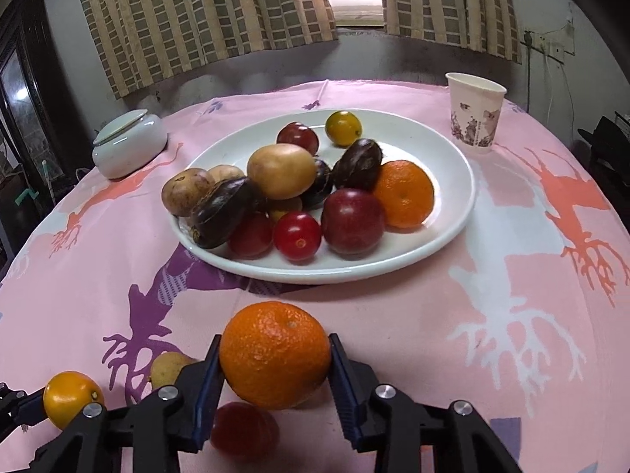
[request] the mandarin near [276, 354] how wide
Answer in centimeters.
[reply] Approx. 4.5 cm
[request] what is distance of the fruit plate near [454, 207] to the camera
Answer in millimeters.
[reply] Approx. 150 mm
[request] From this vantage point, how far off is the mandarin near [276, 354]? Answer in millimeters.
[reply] Approx. 91 mm
